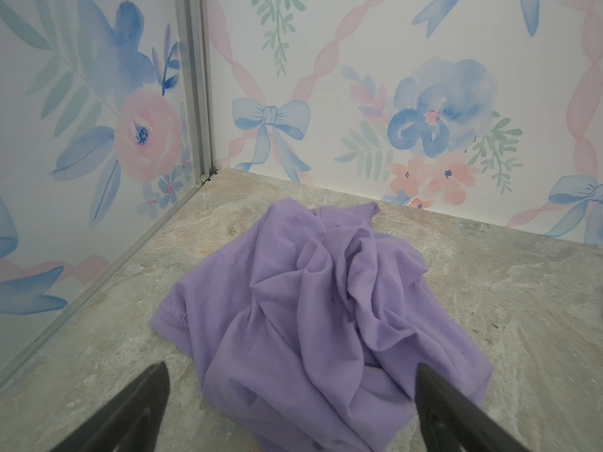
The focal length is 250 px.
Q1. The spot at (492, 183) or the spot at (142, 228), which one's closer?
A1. The spot at (142, 228).

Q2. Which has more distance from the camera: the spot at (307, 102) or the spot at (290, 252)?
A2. The spot at (307, 102).

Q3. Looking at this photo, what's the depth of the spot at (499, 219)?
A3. Roughly 0.491 m.

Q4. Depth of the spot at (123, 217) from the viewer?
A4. Roughly 0.338 m.

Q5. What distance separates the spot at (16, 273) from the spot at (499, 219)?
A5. Roughly 0.688 m.

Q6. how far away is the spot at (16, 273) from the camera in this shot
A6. Roughly 0.218 m.

